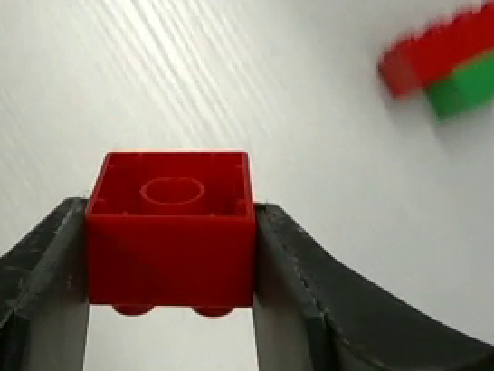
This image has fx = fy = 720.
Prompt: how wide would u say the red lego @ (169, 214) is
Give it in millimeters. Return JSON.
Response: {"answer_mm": 31}

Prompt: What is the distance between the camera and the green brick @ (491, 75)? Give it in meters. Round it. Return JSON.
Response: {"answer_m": 0.31}

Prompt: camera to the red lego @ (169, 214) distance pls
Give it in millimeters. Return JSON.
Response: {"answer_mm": 138}

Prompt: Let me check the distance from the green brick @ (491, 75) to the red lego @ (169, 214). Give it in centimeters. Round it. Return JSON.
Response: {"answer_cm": 23}

